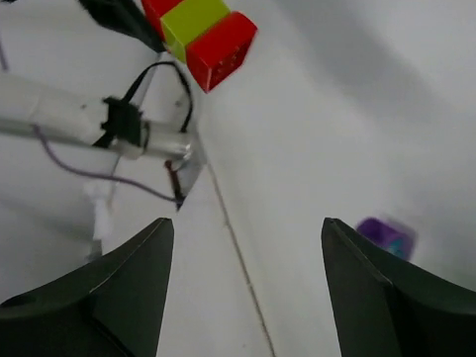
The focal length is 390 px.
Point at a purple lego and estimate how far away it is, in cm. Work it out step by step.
Position in the image: (392, 237)
Opposite edges: (361, 222), (413, 247)
Span in the image = √((413 − 361)² + (247 − 222)²) = 58 px
Real span ≈ 4.5 cm
Distance = focal length × real span ÷ span in the image = 390 × 4.5 ÷ 58 = 30.3 cm
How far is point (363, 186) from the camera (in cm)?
36.6
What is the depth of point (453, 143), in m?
0.298
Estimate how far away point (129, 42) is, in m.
0.917
